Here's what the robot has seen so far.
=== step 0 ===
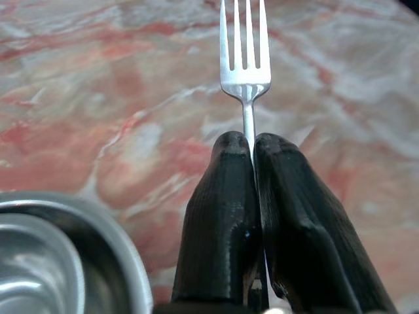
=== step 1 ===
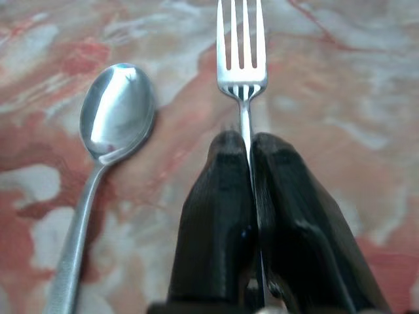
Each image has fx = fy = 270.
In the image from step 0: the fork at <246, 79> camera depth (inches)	4.7
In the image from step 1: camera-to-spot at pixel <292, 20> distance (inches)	7.9
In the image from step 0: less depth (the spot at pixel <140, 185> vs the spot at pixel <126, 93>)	spot at pixel <140, 185>
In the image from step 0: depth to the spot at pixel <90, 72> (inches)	13.4
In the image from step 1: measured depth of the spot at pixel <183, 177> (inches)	4.6
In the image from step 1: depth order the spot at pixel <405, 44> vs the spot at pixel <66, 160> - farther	spot at pixel <405, 44>
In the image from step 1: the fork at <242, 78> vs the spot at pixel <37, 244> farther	fork at <242, 78>
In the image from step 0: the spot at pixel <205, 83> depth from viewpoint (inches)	12.2
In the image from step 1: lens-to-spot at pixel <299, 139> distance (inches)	4.9
